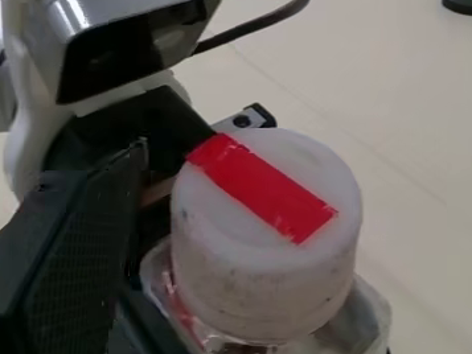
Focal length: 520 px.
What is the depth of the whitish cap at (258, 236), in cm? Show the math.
True size ≈ 3.7 cm
Edge pixels: (172, 236), (357, 236)
Size in the image = 357 − 172 = 185 px
Distance from the camera = focal length × true size ÷ size in the image = 520 × 3.7 ÷ 185 = 10.4 cm
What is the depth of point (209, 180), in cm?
10.8
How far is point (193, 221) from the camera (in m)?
0.10
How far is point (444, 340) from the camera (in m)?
0.26
